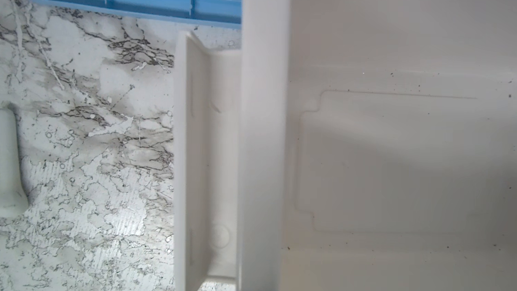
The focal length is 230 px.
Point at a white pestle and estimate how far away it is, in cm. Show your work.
Position in the image: (10, 201)
Endpoints: (9, 217), (13, 114)
Apparent span = √((13 - 9)² + (217 - 114)²) = 103 px
Real span ≈ 9.5 cm
Depth = focal length × real span / apparent span = 230 × 9.5 / 103 = 21.2 cm
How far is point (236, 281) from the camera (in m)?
0.068
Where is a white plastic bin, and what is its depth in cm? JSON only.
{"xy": [427, 230], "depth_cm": 23.5}
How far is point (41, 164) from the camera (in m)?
0.237
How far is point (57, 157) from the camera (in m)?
0.236
